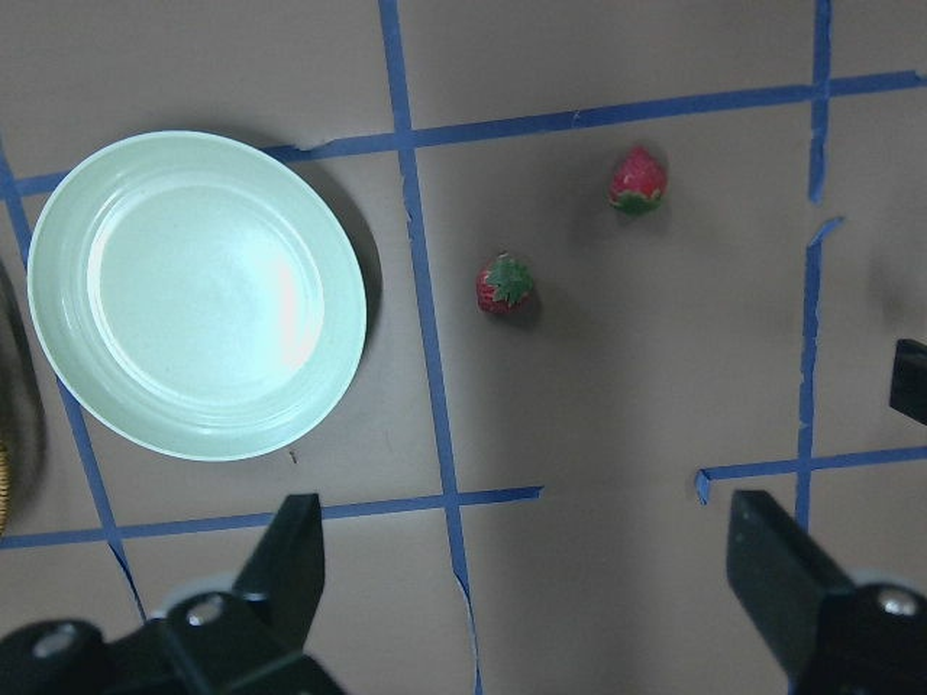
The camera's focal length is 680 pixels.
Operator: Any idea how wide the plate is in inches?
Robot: About 7.7 inches.
